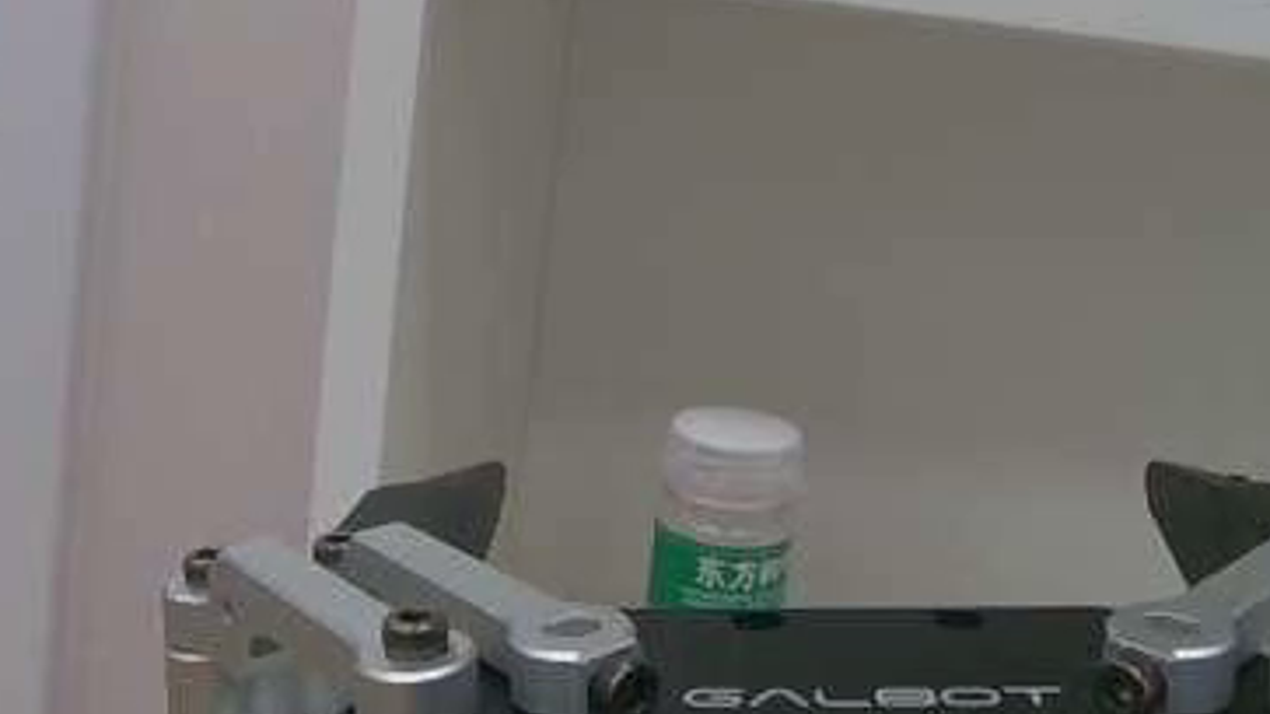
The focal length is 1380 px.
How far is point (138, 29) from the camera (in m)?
0.615
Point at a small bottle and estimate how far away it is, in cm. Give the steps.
Pixel: (732, 460)
Endpoints: (662, 503), (793, 520)
Apparent span = √((793 - 662)² + (520 - 503)²) = 132 px
Physical span ≈ 3.8 cm
Distance = focal length × physical span / apparent span = 1380 × 3.8 / 132 = 39.7 cm
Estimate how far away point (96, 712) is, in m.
0.648
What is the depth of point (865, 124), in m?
0.603
